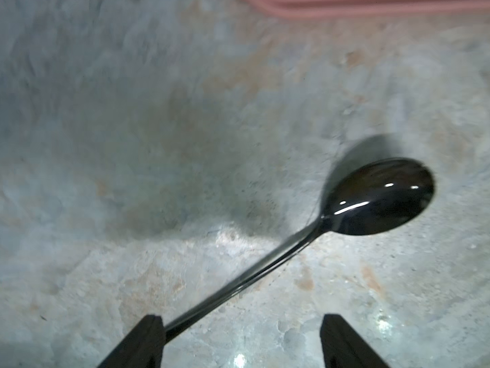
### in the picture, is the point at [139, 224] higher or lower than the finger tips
higher

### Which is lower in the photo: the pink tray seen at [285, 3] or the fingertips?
the fingertips

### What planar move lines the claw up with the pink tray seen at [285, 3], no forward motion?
0.02 m right, then 0.12 m up

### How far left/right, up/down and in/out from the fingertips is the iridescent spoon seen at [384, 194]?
0.07 m right, then 0.04 m up, then 0.04 m forward

